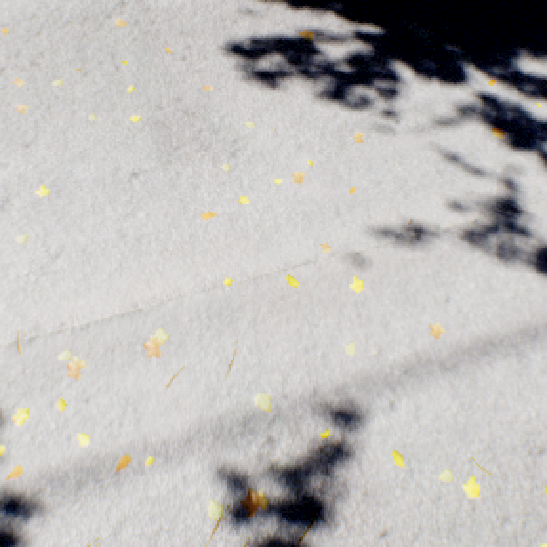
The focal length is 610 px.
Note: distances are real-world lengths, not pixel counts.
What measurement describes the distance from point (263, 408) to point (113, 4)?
404 centimetres

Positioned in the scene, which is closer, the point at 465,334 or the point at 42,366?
the point at 42,366

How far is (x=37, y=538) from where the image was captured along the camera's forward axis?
11.6 ft

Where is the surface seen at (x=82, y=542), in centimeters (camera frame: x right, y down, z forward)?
(-108, 147, 355)

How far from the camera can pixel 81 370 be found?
13.0ft

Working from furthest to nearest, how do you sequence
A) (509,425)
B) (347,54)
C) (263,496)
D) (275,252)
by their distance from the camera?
(347,54), (275,252), (509,425), (263,496)

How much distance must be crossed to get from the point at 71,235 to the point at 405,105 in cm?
305

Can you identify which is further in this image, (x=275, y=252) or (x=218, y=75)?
(x=218, y=75)

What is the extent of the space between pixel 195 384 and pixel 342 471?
1030 millimetres

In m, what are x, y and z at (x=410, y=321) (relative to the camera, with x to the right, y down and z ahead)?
(0.93, 0.30, 4.40)

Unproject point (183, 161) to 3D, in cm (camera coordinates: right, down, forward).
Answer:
(-73, -92, 479)

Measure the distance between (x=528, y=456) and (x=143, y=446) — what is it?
7.75 feet

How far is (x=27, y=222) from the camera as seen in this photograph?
14.3 feet

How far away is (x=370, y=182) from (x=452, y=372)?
1567mm

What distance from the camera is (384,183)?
491cm

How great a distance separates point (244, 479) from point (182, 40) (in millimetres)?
3793

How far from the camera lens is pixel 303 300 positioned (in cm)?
437

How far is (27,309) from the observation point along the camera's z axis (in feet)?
13.4

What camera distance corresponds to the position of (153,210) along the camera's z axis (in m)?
4.55

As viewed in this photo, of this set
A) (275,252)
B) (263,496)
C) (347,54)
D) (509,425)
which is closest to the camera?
(263,496)

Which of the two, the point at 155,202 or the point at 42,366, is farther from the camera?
the point at 155,202

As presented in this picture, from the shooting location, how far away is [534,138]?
5.31 m

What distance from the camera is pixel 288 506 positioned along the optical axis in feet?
12.4
